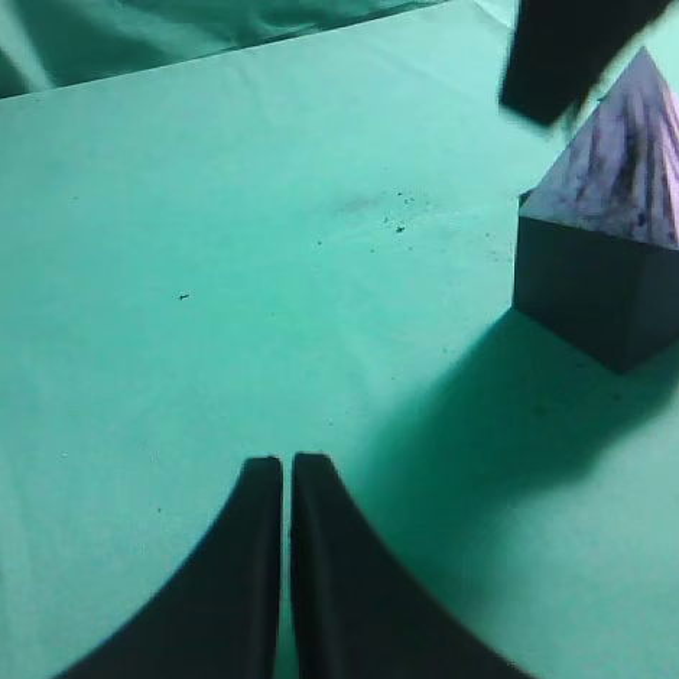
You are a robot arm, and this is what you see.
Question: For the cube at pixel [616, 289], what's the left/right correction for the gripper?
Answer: Right: 10.7 cm

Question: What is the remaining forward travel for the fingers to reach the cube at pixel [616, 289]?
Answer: 11.9 cm

